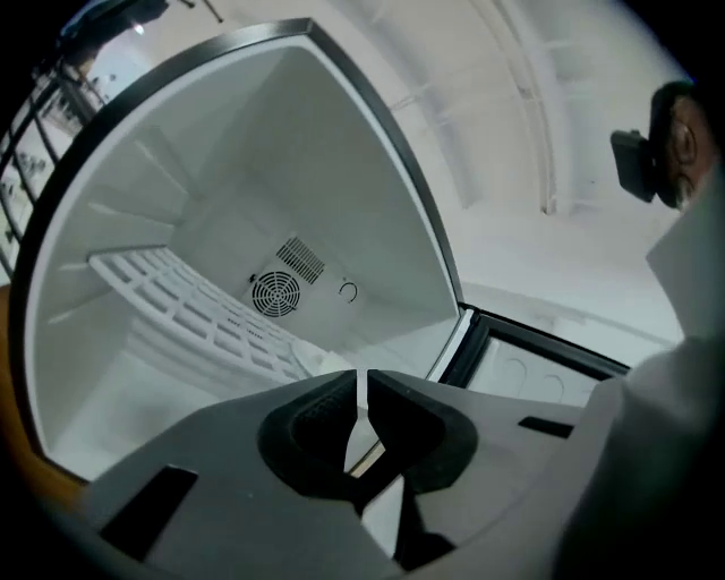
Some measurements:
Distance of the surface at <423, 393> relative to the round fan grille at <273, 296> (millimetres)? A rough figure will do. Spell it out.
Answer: Two hundred sixty-seven millimetres
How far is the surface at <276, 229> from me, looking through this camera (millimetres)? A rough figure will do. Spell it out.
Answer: Two hundred fifty millimetres
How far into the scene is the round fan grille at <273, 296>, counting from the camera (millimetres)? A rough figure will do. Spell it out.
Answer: Two hundred sixty-six millimetres
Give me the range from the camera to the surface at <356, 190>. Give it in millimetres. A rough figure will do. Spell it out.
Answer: One hundred sixty millimetres
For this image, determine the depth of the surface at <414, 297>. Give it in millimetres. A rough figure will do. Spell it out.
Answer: Two hundred eighty-seven millimetres
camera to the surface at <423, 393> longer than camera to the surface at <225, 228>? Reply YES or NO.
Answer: NO
